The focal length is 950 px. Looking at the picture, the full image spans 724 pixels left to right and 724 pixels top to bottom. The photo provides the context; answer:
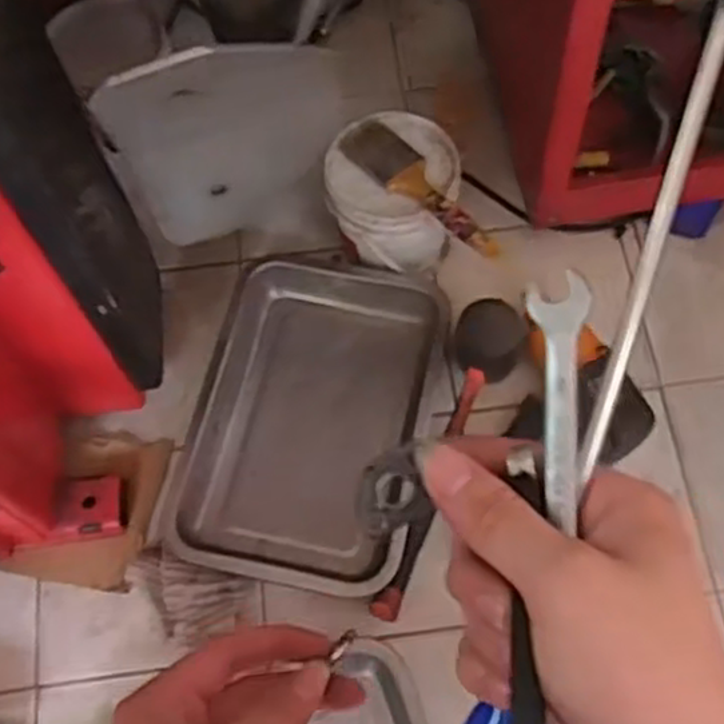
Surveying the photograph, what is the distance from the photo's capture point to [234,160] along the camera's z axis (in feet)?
2.457

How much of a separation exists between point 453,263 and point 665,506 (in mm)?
683

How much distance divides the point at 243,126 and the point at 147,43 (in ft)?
1.122

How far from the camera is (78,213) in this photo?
2.164ft

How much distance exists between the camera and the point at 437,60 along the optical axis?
111.7 centimetres

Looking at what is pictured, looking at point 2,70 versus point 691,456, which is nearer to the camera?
point 2,70

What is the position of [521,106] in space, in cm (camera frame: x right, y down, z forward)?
(15.7, -25.1, 92.2)

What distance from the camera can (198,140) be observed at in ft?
2.290

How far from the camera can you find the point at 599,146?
0.979 metres

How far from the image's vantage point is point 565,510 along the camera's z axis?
0.305 metres

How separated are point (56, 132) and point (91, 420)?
0.374 meters

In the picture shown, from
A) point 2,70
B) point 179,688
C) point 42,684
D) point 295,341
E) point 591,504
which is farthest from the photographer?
point 295,341

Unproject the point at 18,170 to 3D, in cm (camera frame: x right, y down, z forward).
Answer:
(-20.0, -11.2, 56.2)

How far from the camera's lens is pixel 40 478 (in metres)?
0.857

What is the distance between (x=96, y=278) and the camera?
27.52 inches

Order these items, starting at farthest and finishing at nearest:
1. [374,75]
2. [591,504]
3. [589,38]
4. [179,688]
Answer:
1. [374,75]
2. [589,38]
3. [179,688]
4. [591,504]

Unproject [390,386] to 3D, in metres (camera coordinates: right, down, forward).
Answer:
(0.028, 0.024, 0.921)

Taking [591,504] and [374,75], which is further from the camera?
[374,75]

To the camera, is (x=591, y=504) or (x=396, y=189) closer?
(x=591, y=504)

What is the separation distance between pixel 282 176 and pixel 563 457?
540 mm

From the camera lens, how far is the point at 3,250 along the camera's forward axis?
81.7cm

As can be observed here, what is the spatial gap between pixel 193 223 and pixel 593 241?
17.36 inches

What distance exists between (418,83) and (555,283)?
31.4cm
